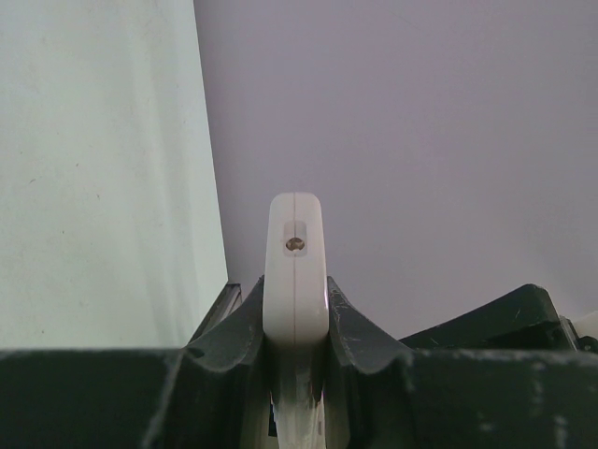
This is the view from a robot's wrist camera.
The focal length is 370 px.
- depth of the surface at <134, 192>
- 35.9 centimeters
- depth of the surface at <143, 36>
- 40.4 centimeters
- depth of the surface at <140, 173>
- 37.5 centimeters
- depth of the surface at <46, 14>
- 25.1 centimeters
